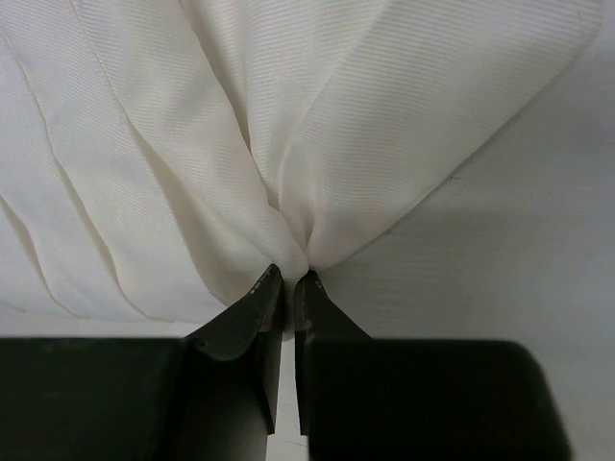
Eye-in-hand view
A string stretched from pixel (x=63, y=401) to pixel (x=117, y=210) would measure 15 cm.
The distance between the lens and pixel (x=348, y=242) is 13 cm.
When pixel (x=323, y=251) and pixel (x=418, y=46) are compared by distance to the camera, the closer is pixel (x=418, y=46).
